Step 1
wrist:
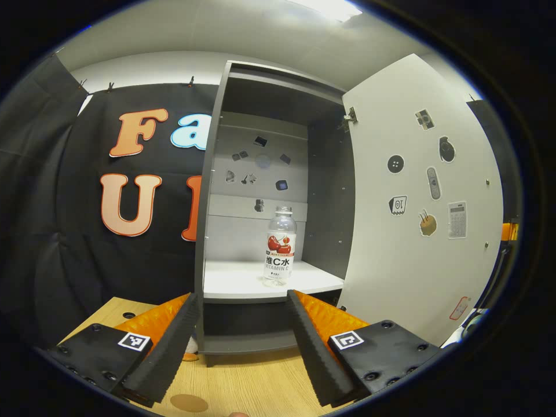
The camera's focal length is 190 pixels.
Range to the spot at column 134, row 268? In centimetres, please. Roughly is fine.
59

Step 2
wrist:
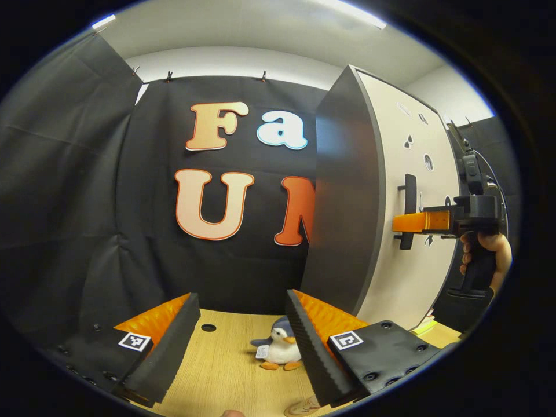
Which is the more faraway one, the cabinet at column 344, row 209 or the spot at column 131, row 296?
spot at column 131, row 296

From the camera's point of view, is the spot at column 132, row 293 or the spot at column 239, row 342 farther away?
spot at column 132, row 293

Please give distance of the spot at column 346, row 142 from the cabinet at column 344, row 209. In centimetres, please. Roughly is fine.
19

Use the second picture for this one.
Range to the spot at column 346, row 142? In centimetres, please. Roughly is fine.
42

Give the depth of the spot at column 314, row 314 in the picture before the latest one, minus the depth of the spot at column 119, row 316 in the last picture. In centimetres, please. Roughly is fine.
-35

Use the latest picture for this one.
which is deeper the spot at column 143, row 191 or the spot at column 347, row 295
spot at column 143, row 191

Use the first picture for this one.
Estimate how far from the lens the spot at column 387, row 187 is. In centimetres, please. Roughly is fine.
34

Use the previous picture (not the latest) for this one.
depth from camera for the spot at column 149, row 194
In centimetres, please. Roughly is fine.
63

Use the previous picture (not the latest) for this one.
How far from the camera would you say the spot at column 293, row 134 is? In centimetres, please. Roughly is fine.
70

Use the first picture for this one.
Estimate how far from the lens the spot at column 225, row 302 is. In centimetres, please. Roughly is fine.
31

